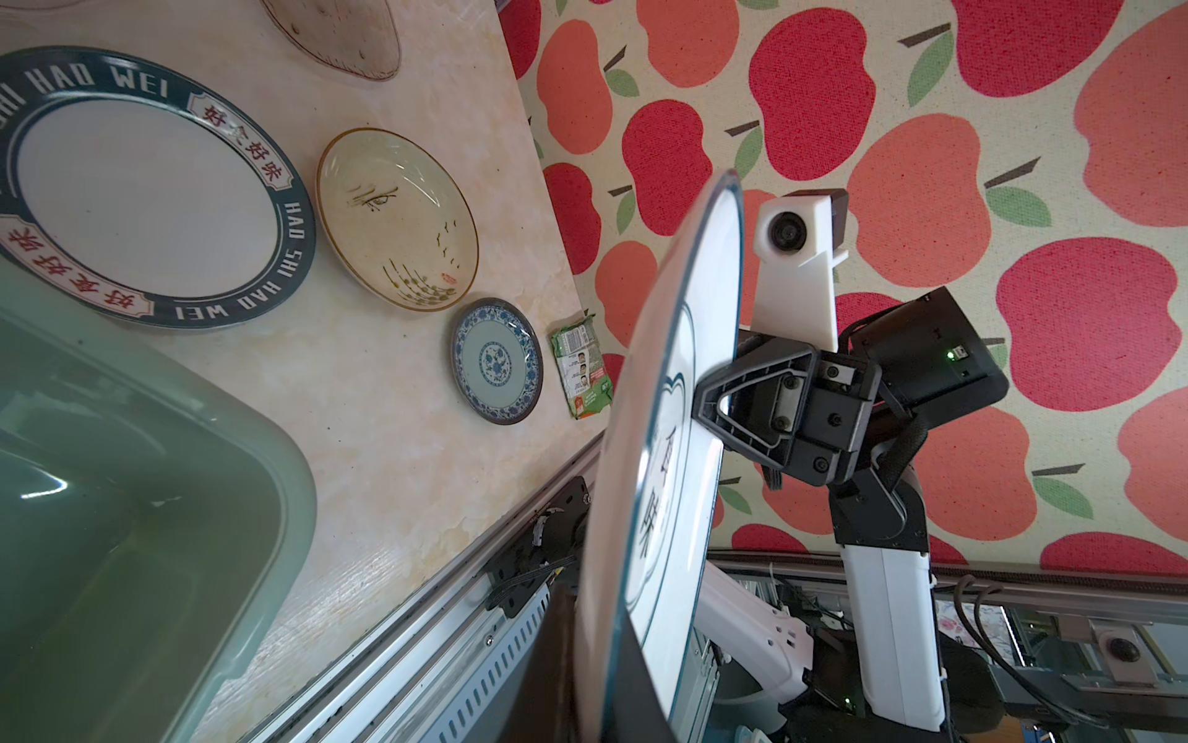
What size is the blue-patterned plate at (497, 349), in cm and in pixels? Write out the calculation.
True size ≈ 14.9 cm
Edge pixels: (497, 299), (497, 423)
Size in the image = 423 - 299 = 124 px
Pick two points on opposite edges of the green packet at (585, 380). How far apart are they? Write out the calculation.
True size ≈ 14.2 cm
Edge pixels: (570, 326), (595, 413)
Size in the image = sqrt((595 - 570)^2 + (413 - 326)^2) = 91 px
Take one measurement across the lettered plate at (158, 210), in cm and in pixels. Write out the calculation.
True size ≈ 18.2 cm
Edge pixels: (157, 65), (157, 325)
Size in the image = 325 - 65 = 260 px
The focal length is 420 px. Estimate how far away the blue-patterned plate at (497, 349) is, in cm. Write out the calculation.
Depth = focal length * true size / size in the image = 420 * 14.9 / 124 = 50.5 cm
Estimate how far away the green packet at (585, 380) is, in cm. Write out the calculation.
Depth = focal length * true size / size in the image = 420 * 14.2 / 91 = 65.5 cm
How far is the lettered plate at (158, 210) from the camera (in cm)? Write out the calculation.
Depth = focal length * true size / size in the image = 420 * 18.2 / 260 = 29.4 cm
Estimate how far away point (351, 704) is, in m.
0.34
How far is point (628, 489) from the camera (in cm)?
7.1
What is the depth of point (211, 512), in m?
0.21
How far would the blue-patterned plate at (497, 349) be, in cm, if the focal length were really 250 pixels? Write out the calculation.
Depth = focal length * true size / size in the image = 250 * 14.9 / 124 = 30.0 cm
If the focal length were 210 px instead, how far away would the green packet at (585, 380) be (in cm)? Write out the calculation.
Depth = focal length * true size / size in the image = 210 * 14.2 / 91 = 32.8 cm
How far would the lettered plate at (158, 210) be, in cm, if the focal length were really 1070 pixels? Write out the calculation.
Depth = focal length * true size / size in the image = 1070 * 18.2 / 260 = 74.9 cm
